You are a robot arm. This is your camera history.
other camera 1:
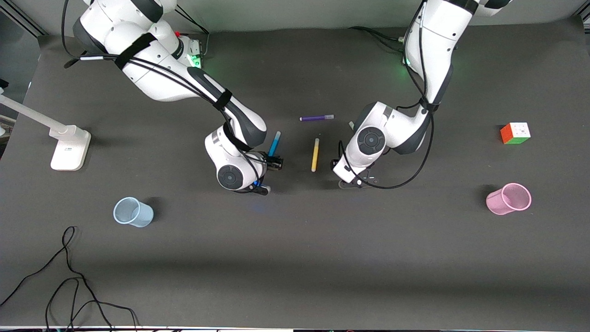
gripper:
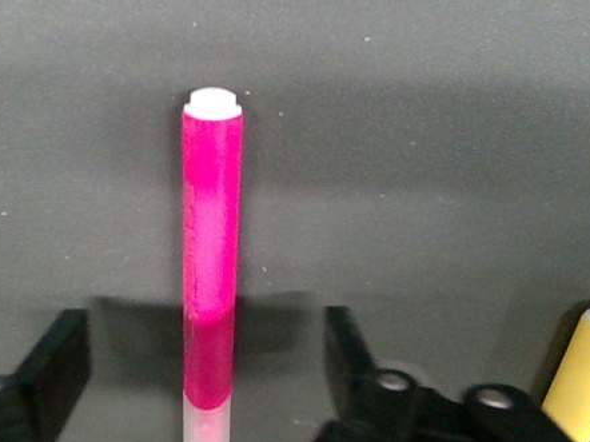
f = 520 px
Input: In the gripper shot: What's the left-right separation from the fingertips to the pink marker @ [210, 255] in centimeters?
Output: 0.2 centimeters right
